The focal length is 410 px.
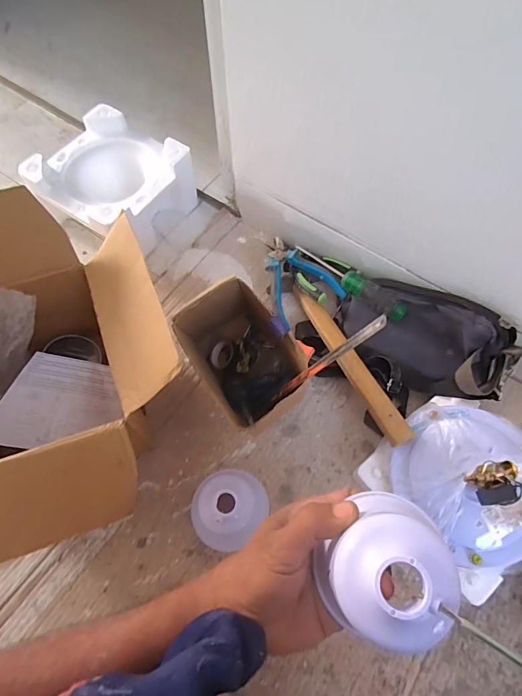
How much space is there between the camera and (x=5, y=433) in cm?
51.6

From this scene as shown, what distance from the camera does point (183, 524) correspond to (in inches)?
21.24

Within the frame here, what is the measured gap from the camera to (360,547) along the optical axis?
0.23 metres

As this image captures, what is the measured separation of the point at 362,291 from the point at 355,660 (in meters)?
0.47

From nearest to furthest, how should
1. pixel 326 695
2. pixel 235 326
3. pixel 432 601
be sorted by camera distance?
1. pixel 432 601
2. pixel 326 695
3. pixel 235 326

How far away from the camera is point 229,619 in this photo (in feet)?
0.80

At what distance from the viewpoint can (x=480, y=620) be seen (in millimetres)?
495

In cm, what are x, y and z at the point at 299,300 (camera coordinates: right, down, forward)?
(6.2, -7.6, 66.2)

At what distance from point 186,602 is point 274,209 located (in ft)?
1.88

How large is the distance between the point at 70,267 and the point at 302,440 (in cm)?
38.1

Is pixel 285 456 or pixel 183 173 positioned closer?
pixel 285 456

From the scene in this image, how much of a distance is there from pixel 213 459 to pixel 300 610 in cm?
31.6

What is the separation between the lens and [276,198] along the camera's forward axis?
0.65 meters

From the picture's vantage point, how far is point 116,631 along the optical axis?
276 millimetres

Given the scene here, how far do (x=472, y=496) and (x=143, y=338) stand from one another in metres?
0.41

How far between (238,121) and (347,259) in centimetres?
25.7

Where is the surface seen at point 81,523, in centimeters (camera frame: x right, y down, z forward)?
(-18.7, 18.3, 42.5)

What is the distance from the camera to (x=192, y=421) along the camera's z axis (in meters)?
0.59

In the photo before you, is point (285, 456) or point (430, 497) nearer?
point (430, 497)

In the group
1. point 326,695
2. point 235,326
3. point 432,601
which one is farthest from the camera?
point 235,326

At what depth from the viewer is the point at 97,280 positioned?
1.574 ft

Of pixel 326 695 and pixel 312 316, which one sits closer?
pixel 326 695

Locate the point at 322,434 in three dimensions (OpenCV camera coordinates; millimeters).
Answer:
(89, 125, 591)
